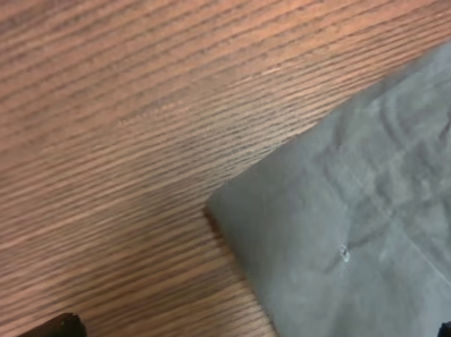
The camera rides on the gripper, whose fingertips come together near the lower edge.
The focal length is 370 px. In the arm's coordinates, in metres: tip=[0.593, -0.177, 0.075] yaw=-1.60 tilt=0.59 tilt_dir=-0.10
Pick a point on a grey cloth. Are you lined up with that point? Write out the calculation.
Grey cloth: at (428, 216)
Going straight down, the gripper lands at: (252, 299)
Error right in the image ≈ 0.085 m
Error up in the image ≈ 0.039 m
Image right, in the arm's axes = (cos(yaw), sin(yaw)) = (cos(-1.60), sin(-1.60)) = (-0.029, -1.000)
Image up, in the arm's axes = (-sin(yaw), cos(yaw)) = (1.000, -0.029)
Move = error right × image right + error up × image up = 0.085 × (-0.029, -1.000) + 0.039 × (1.000, -0.029) = (0.037, -0.086) m
New position = tip + move = (0.593, -0.177) + (0.037, -0.086) = (0.630, -0.263) m
Distance to move = √(0.037² + (-0.086)²) = 0.094 m
Lined up (within 0.02 m)? 0.094 ≥ 0.02, so no
